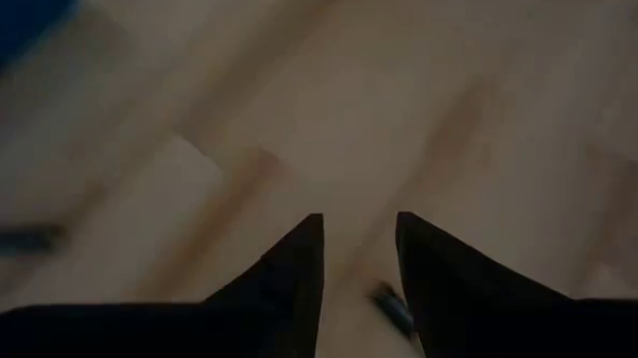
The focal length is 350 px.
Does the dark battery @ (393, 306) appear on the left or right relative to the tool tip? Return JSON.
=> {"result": "right"}
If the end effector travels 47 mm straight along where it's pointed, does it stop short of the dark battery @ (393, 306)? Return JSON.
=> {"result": true}
